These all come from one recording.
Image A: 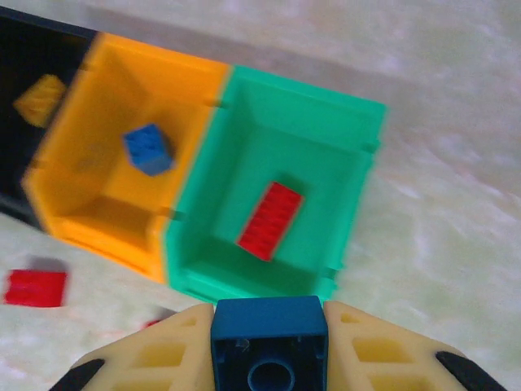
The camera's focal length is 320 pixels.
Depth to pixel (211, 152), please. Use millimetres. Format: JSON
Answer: {"value_mm": 232}
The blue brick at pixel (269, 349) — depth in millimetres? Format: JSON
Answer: {"value_mm": 79}
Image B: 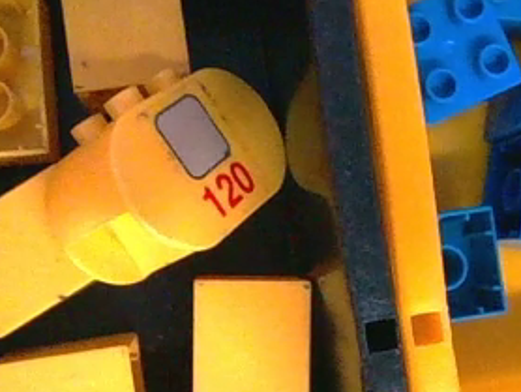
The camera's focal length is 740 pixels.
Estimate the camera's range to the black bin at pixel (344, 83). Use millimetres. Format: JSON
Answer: {"value_mm": 160}
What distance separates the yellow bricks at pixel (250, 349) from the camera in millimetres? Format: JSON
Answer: {"value_mm": 196}
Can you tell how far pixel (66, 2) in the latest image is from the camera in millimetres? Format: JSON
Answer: {"value_mm": 200}
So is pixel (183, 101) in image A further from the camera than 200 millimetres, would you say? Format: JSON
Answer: {"value": true}
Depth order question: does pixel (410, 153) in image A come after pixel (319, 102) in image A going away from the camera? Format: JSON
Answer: {"value": true}
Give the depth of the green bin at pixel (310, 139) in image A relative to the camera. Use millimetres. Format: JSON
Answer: {"value_mm": 299}
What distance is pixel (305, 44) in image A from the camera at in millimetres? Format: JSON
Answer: {"value_mm": 328}
